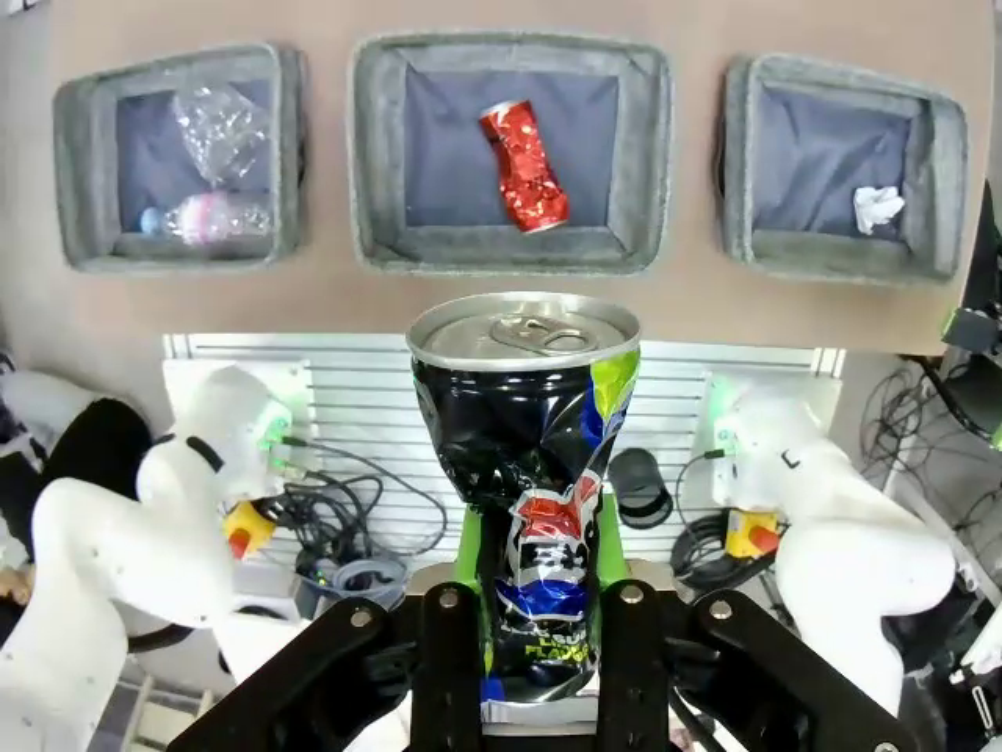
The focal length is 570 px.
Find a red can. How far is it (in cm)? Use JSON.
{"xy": [537, 204], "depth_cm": 51.4}
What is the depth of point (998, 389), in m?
0.899
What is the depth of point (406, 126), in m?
0.512
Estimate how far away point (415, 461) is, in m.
0.852
